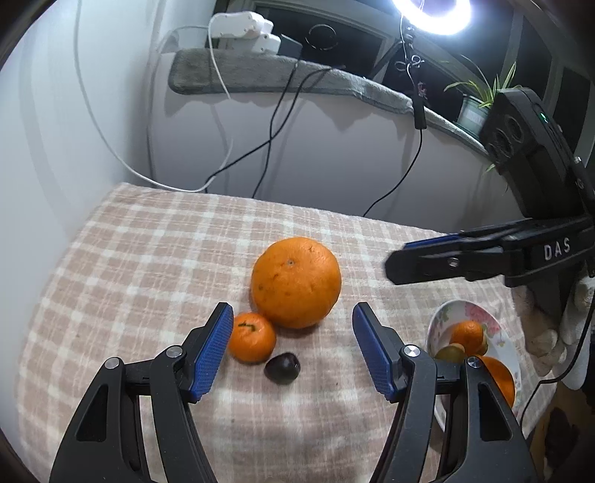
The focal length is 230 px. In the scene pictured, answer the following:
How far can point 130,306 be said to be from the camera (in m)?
0.156

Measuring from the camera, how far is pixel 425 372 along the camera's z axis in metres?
0.061

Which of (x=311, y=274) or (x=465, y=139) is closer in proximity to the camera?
(x=311, y=274)

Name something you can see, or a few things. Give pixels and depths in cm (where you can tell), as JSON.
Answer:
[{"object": "grey mat shelf", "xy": [297, 77], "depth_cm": 29.4}, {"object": "potted plant", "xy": [479, 100]}, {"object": "floral plate", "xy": [507, 345]}, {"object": "checked cloth", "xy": [148, 268], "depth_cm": 18.8}, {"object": "small mandarin", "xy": [252, 337], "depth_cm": 14.5}, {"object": "ring light", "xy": [431, 14]}]

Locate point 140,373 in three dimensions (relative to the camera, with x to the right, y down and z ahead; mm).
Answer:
(-57, 47, 61)

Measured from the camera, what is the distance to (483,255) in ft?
0.241

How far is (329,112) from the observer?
1.147 feet

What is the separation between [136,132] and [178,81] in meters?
0.114

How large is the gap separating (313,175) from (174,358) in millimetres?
423

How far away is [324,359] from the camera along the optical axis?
171mm

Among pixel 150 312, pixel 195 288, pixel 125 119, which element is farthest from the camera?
pixel 125 119

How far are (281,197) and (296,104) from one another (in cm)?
19.9

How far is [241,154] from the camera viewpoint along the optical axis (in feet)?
1.305

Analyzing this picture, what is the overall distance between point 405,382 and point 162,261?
8.55 inches

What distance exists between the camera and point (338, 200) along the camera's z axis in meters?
0.487

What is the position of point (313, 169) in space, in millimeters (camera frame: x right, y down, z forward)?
(40, -153, 431)

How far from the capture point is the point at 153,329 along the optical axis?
0.149m

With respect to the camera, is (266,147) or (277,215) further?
(266,147)
